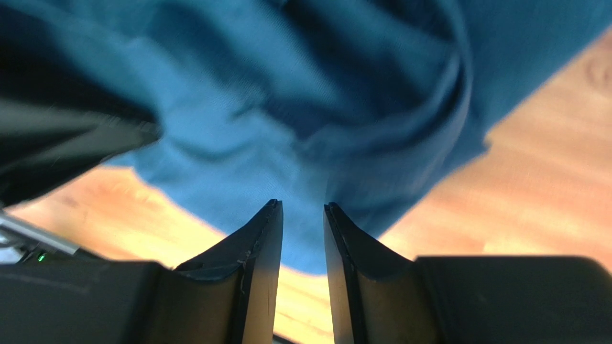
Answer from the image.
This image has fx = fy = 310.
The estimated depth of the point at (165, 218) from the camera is twenty-six centimetres.
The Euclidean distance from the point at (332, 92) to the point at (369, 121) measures two centimetres.
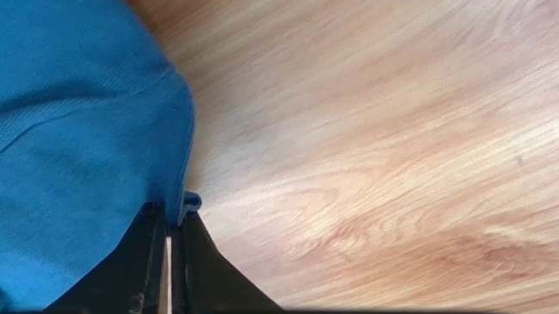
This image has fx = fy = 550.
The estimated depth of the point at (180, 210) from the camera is fourteen centimetres.
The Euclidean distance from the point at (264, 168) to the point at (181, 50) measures four centimetres.
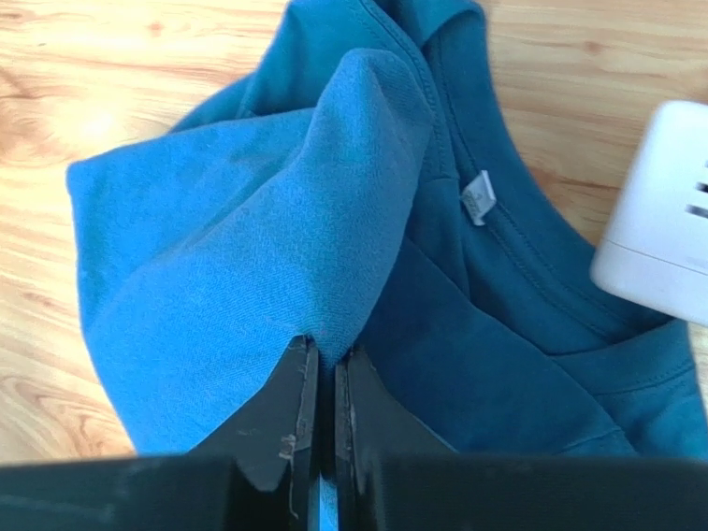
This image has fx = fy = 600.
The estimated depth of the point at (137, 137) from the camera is thirty-two centimetres.
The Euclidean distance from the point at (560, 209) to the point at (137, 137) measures twenty-one centimetres.
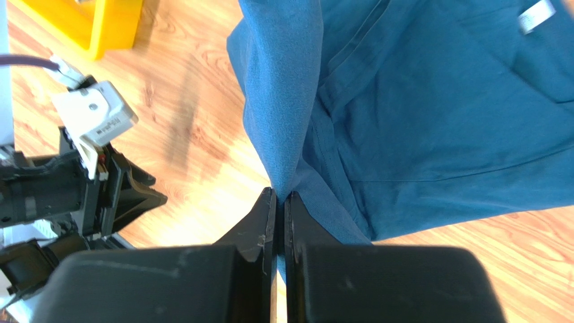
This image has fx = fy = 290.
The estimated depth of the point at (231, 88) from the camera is thirty-four centimetres.
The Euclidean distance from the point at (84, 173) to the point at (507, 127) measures thirty-six centimetres.
